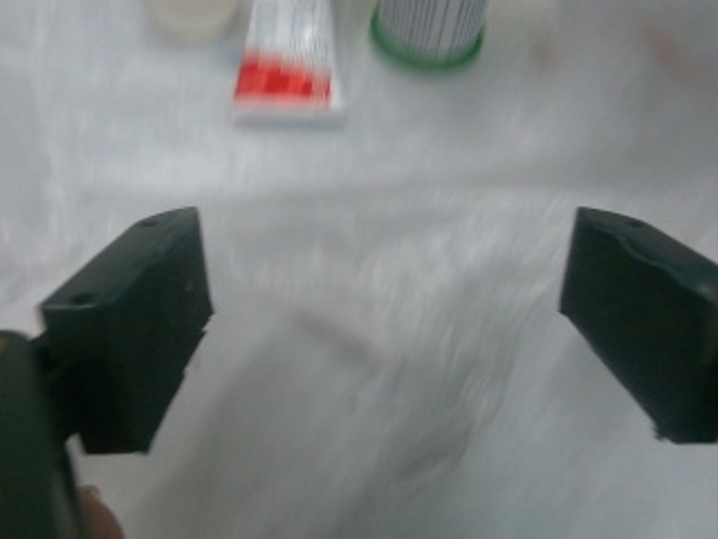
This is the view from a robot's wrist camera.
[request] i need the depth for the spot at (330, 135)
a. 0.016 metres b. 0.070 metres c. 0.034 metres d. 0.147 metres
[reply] d.
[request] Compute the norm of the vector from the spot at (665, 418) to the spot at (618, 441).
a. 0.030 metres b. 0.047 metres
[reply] b.
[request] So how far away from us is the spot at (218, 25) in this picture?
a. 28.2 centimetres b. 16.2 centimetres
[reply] b.
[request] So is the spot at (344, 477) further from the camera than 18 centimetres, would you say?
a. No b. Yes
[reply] a.
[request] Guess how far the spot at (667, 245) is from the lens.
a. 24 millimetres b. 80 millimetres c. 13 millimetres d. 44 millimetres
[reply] b.
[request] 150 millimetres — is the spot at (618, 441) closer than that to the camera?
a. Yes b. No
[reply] a.
